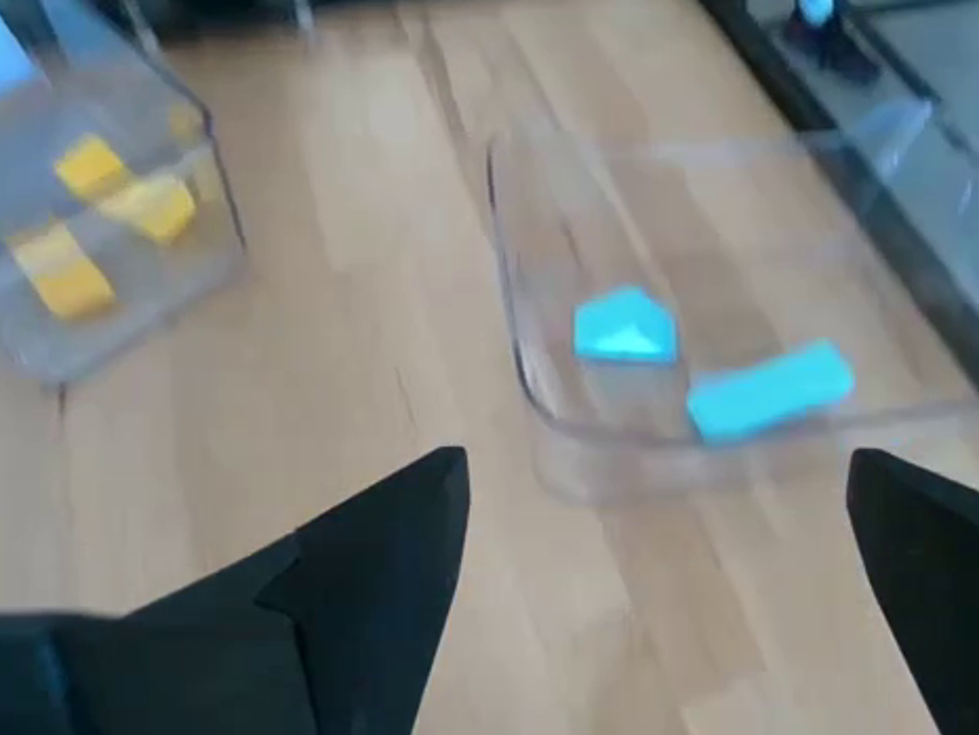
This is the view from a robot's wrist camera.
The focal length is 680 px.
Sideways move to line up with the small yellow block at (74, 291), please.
The TCP must translate sideways to align with the small yellow block at (74, 291), by 9.6 in left.
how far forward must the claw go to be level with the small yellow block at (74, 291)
The axial distance from the jaws to the small yellow block at (74, 291) is 8.0 in.
